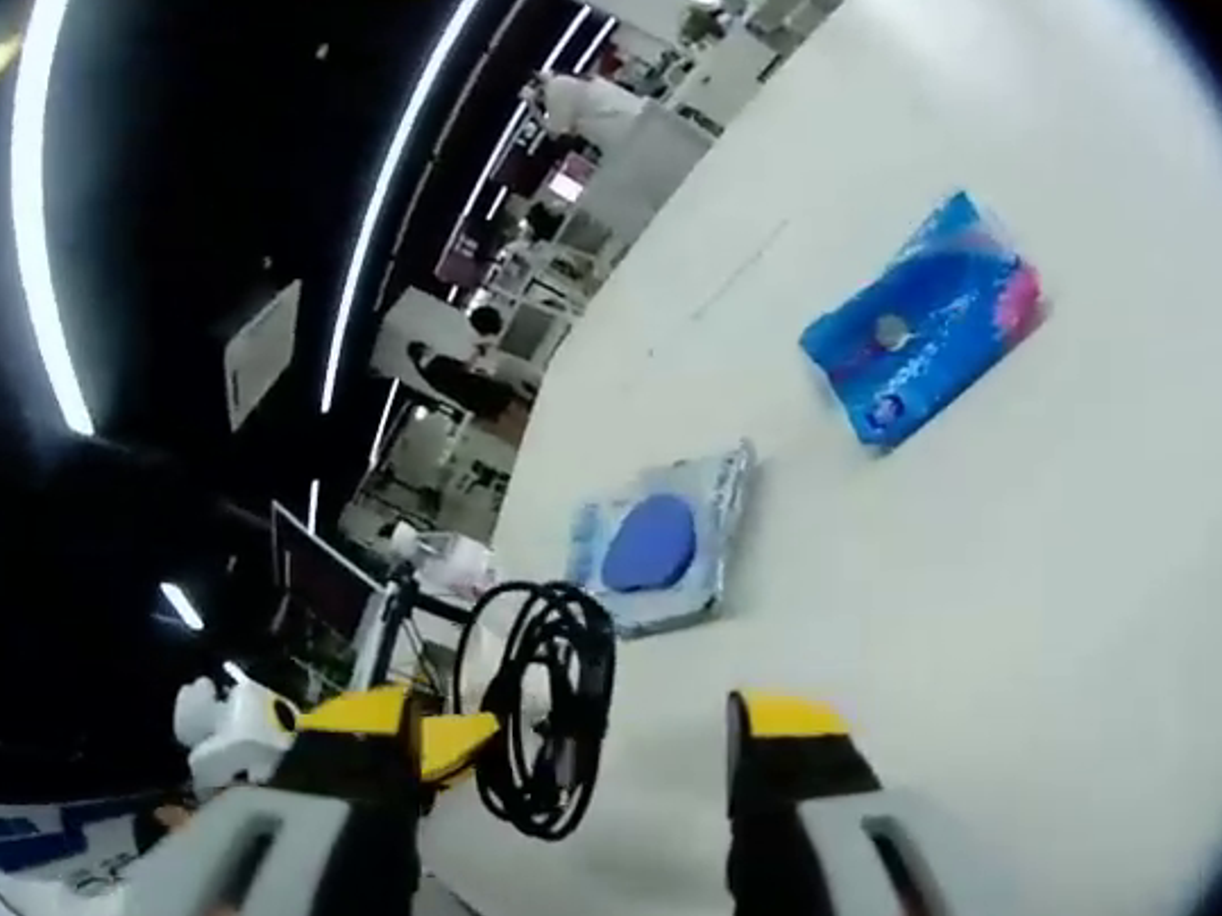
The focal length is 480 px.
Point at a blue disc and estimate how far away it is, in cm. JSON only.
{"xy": [651, 552], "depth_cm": 33.0}
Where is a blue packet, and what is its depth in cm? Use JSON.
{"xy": [953, 302], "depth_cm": 16.0}
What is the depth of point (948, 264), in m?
0.158
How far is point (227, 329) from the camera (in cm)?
239.2
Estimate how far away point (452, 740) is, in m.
0.188
